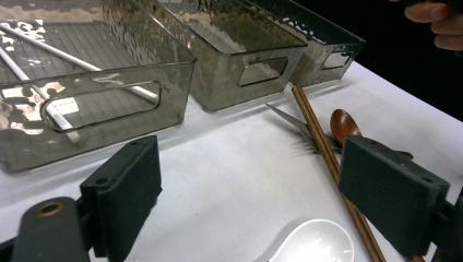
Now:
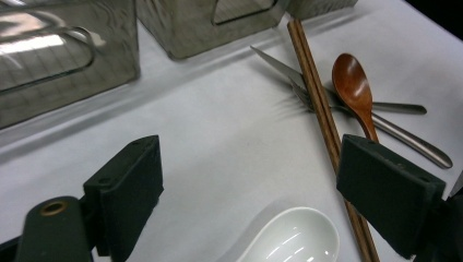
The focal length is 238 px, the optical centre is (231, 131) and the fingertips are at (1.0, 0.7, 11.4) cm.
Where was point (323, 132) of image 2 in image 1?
[328, 166]
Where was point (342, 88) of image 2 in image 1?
[340, 135]
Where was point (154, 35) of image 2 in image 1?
[192, 93]
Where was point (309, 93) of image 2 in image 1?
[314, 137]
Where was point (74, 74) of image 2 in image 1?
[141, 115]
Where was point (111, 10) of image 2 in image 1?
[175, 72]
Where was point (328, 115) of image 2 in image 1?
[331, 154]
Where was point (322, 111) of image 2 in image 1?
[326, 151]
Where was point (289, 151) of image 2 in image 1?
[303, 181]
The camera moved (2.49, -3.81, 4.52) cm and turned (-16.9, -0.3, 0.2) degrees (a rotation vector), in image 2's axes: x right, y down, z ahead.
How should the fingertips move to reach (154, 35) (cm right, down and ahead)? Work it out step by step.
Same point in image 1: (192, 93)
Lens distortion: small
With the camera's turn undone = (192, 93) rotated by (16.9, 0.3, -0.2) degrees = (189, 15)
Parallax in x = 189 − 154 = 35 px
Pixels from centre = 189 − 231 = -42 px
Depth = (focal length × move right − pixels from centre × move ahead) ÷ parallax = (238 × 2.49 − (-42) × 4.52) ÷ 35 = (592.62 − (-189.84)) ÷ 35 = 782.46 ÷ 35 = 22.4 cm
Right of the camera = (x − centre x) × depth ÷ focal length = (154 − 231) × 22.4 ÷ 238 = -7.2 cm
Down from the camera = (y − centre y) × depth ÷ focal length = (35 − 131) × 22.4 ÷ 238 = -9.0 cm
Offset = (right, down, depth) − fingertips = (-7.2, -9.0, 22.4) − (1.0, 0.7, 11.4) = (-8.2, -9.7, 11.0) cm
Is that point where the fingertips would close? no
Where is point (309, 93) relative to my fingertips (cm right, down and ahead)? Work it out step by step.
Same point in image 1: (314, 137)
Lens distortion: small
With the camera's turn undone = (314, 137) rotated by (16.9, 0.3, -0.2) degrees = (318, 65)
Parallax in y = 65 − 93 = -28 px
Pixels from centre = 65 − 131 = -66 px
Depth = (focal length × move down − pixels from centre × move ahead) ÷ parallax = (238 × (-3.81) − (-66) × 4.52) ÷ (-28) = (-906.78 − (-298.32)) ÷ (-28) = -608.46 ÷ (-28) = 21.7 cm
Right of the camera = (x − centre x) × depth ÷ focal length = (309 − 231) × 21.7 ÷ 238 = 7.1 cm
Down from the camera = (y − centre y) × depth ÷ focal length = (93 − 131) × 21.7 ÷ 238 = -3.5 cm
Offset = (right, down, depth) − fingertips = (7.1, -3.5, 21.7) − (1.0, 0.7, 11.4) = (6.1, -4.2, 10.3) cm
Is that point where the fingertips would close? no
